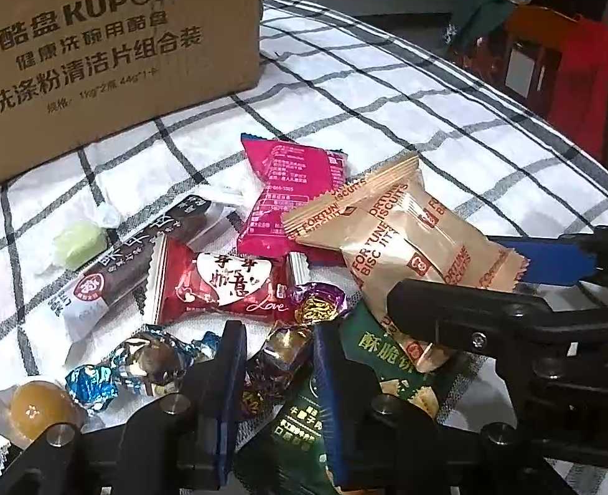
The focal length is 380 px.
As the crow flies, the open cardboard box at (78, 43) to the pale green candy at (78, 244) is 11.1 cm.
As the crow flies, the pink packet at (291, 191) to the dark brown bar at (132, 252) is 7.0 cm.
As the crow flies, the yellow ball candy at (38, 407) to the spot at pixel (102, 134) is 17.5 cm.
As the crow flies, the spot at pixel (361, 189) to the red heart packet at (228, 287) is 6.0 cm.
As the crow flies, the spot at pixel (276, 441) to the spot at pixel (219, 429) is 4.4 cm.
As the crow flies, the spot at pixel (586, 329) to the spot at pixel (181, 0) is 23.7 cm.
